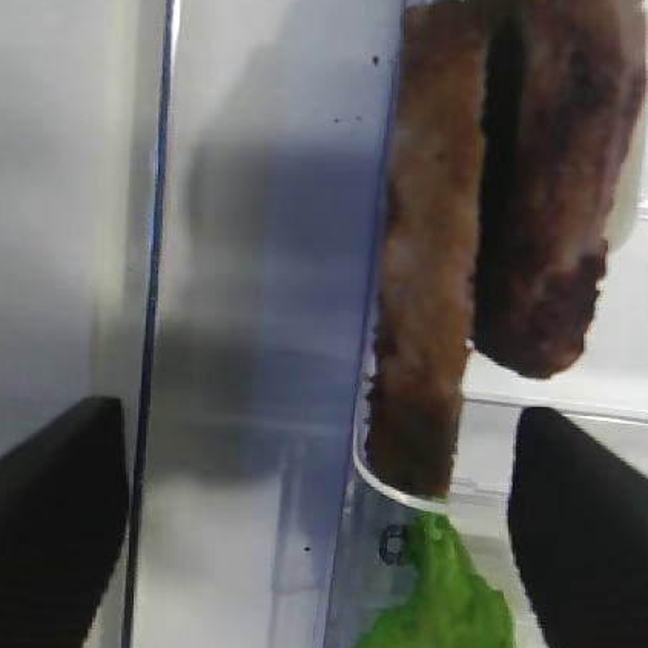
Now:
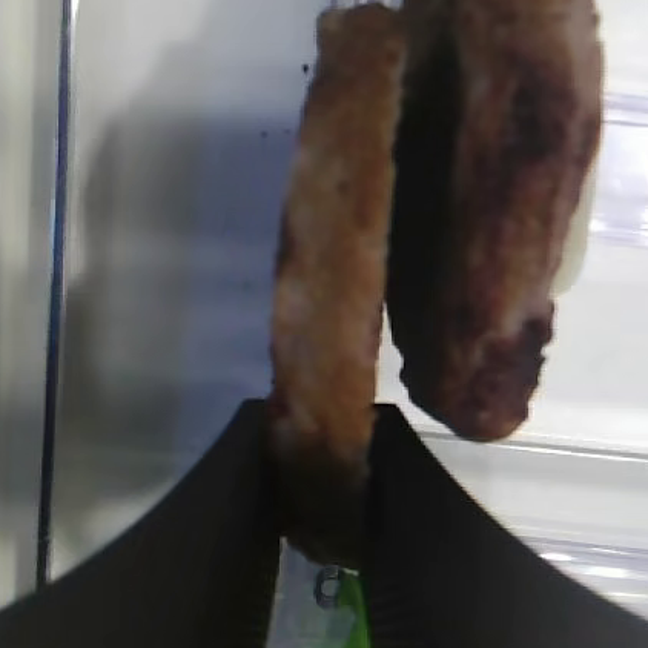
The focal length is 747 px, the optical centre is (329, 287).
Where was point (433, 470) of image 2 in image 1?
on the gripper
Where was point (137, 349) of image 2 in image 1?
[221, 319]
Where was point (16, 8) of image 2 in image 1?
[123, 14]
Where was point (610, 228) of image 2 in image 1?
out of view
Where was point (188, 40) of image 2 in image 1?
[271, 39]
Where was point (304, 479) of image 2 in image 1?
moved
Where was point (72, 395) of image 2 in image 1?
[164, 360]
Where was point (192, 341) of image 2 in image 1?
[271, 312]
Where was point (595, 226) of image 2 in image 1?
[646, 205]
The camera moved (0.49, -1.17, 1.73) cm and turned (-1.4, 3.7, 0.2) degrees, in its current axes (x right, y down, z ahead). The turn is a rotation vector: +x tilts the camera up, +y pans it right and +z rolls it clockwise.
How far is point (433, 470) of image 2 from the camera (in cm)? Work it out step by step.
Match in image 1: it moves with the camera, so can't triangulate
Estimated depth ≈ 9.4 cm
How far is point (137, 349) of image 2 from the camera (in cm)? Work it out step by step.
Match in image 1: (221, 319)
Lens distortion: small
Corrected for the turn = (221, 319) rotated by (1.4, -3.7, -0.2) degrees = (171, 301)
Shift in y = 301 − 349 = -48 px
Pixels from centre = 301 − 287 = 14 px
Depth = (focal length × move down − pixels from centre × move ahead) / shift = (747 × (-1.17) − 14 × 1.73) / (-48) = (-873.99 − 24.22) / (-48) = -898.21 / (-48) = 18.7 cm
